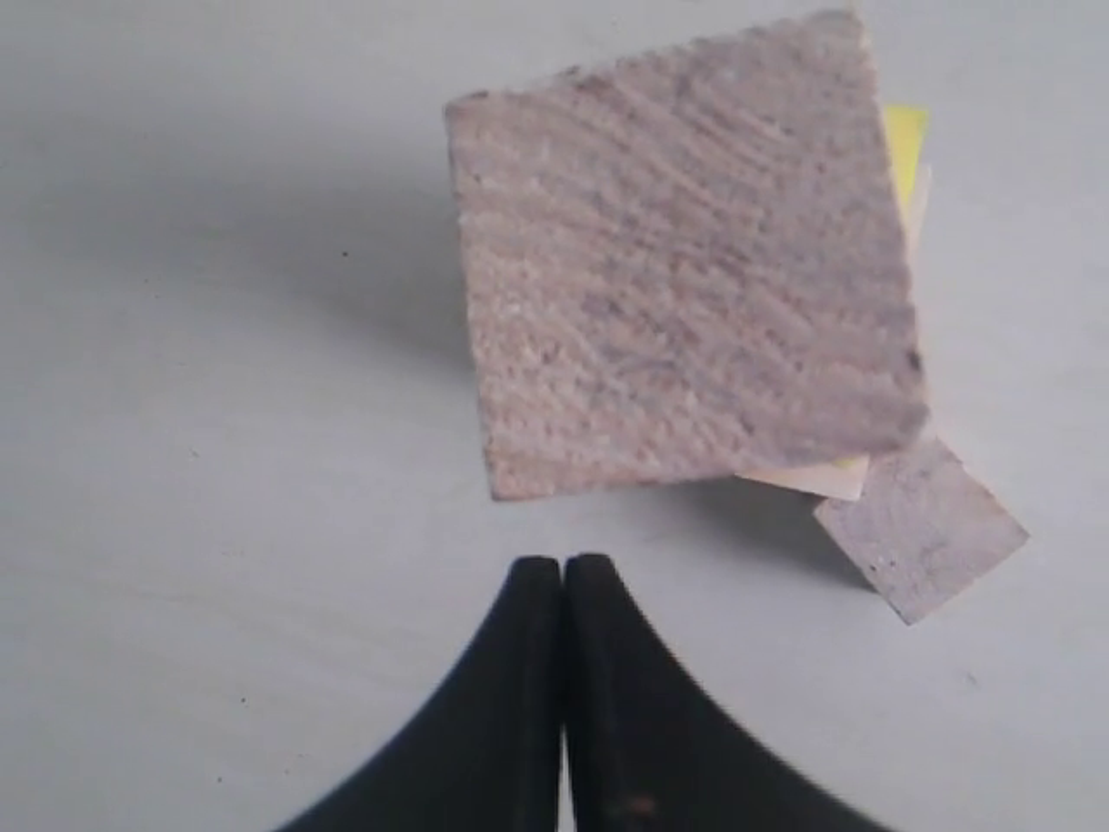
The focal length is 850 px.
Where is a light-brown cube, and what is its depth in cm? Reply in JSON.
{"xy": [685, 262], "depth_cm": 10.3}
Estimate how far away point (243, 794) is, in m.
0.32
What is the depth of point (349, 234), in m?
0.32
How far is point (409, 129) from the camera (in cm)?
31.2
